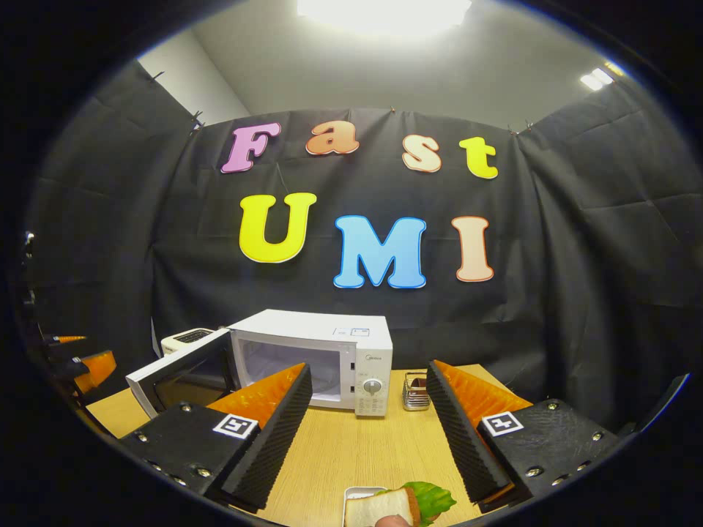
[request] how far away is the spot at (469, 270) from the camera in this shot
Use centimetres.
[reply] 83.6 cm
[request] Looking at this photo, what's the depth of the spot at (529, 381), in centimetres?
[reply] 68.2 cm
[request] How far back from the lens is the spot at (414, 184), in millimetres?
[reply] 884 mm
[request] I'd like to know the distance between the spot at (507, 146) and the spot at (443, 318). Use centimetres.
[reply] 105.4 cm
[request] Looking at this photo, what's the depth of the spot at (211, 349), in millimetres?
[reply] 393 mm
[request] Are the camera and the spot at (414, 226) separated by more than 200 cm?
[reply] No
